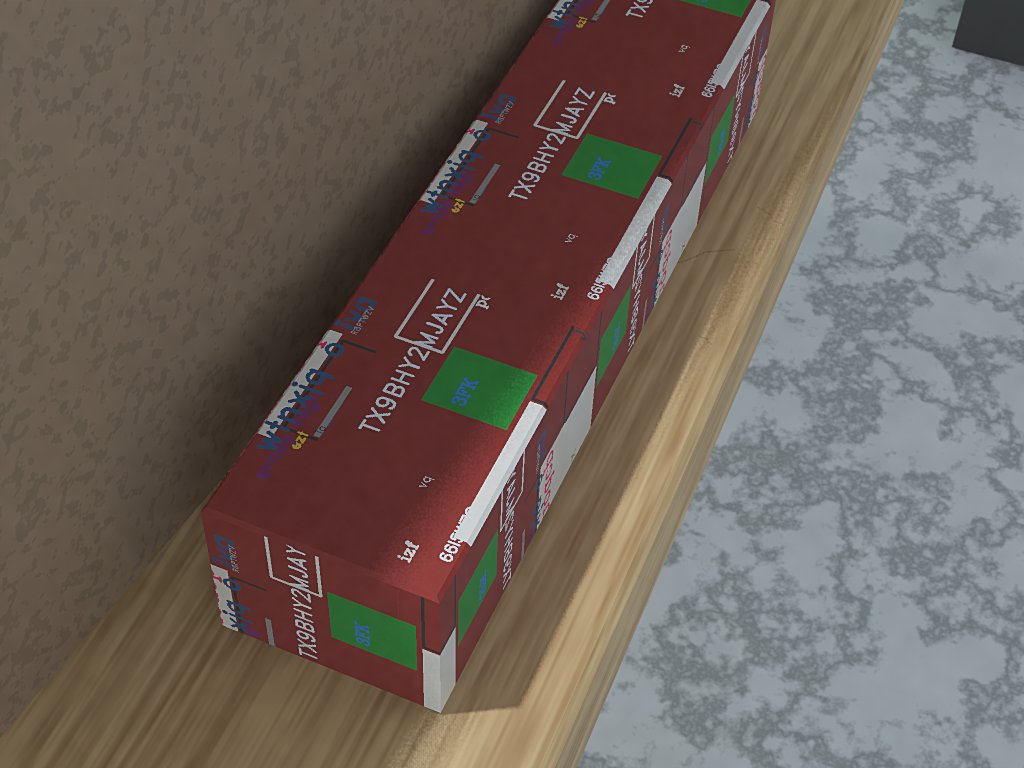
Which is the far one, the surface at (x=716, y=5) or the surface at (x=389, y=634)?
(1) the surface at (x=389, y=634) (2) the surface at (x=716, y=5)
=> (2) the surface at (x=716, y=5)
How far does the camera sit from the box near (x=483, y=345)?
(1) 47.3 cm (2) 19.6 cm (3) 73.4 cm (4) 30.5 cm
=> (4) 30.5 cm
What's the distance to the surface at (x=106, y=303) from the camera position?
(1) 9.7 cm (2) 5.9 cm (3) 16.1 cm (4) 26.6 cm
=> (4) 26.6 cm
